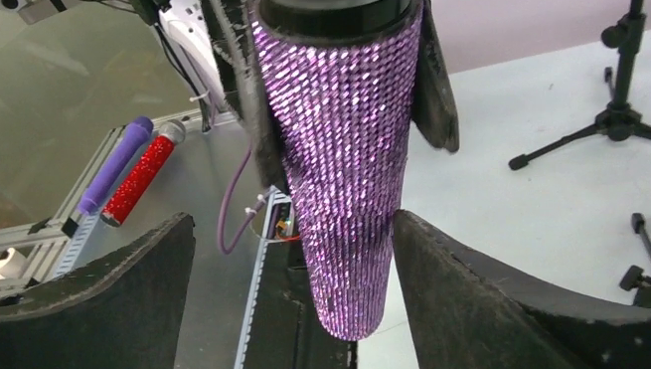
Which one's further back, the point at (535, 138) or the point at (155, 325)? the point at (535, 138)
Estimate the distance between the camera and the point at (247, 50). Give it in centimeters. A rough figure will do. 12 cm
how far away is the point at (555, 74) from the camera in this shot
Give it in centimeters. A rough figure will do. 64 cm
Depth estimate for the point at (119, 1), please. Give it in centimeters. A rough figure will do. 68 cm
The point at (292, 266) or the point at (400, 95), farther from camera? the point at (292, 266)
